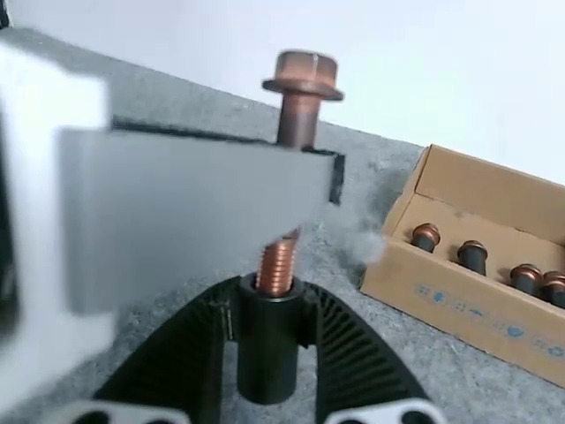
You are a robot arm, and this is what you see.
What depth does the camera see the sleeve located at x=267, y=354 at, in cm? Format: JSON Answer: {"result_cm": 11.2}
which one is more distant the spot at pixel x=372, y=261 or the spot at pixel x=372, y=391
Format: JSON Answer: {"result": "spot at pixel x=372, y=261"}
Has the spot at pixel x=312, y=293 got more than 8.8 cm of space between it and the camera? Format: JSON Answer: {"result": true}
Quick one: depth of the spot at pixel x=320, y=283, in cm? Format: JSON Answer: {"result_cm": 27.4}
For my depth test, please say which of the spot at pixel x=506, y=292 and the spot at pixel x=502, y=125 is the farther object. Format: JSON Answer: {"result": "spot at pixel x=502, y=125"}
